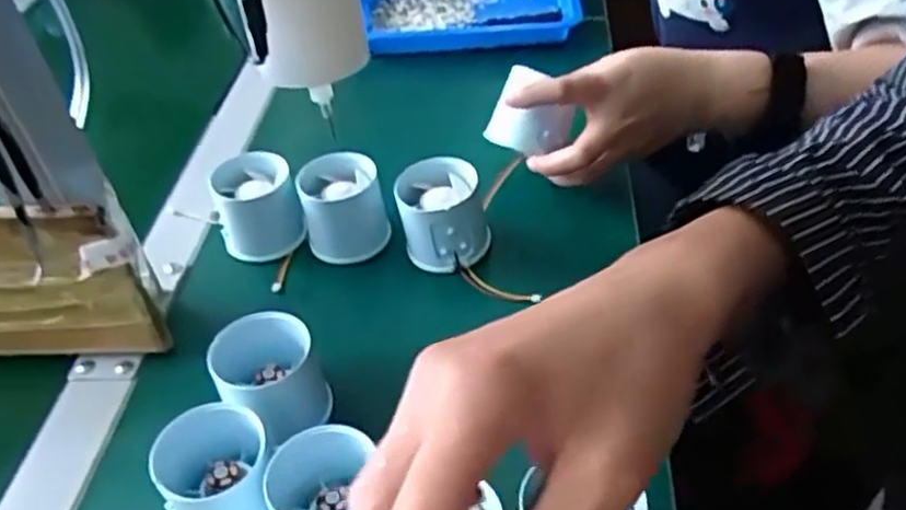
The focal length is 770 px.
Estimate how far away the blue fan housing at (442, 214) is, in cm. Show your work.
Edge pixels: (429, 157), (455, 271)
Real size ≈ 7.4 cm
Size in pixels = √((455 - 429)² + (271 - 157)²) = 117 px
Distance from the camera = focal length · real size / size in pixels = 770 · 7.4 / 117 = 48.7 cm
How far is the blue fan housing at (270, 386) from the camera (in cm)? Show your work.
Edge pixels: (238, 318), (290, 437)
Real size ≈ 6.8 cm
Size in pixels = √((290 - 238)² + (437 - 318)²) = 130 px
Distance from the camera = focal length · real size / size in pixels = 770 · 6.8 / 130 = 40.3 cm
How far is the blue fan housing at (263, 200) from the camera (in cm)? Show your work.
Edge pixels: (240, 153), (272, 261)
Real size ≈ 7.5 cm
Size in pixels = √((272 - 240)² + (261 - 153)²) = 113 px
Distance from the camera = focal length · real size / size in pixels = 770 · 7.5 / 113 = 51.1 cm
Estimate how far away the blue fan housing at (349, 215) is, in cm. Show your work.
Edge pixels: (329, 153), (357, 263)
Real size ≈ 7.4 cm
Size in pixels = √((357 - 329)² + (263 - 153)²) = 114 px
Distance from the camera = focal length · real size / size in pixels = 770 · 7.4 / 114 = 50.0 cm
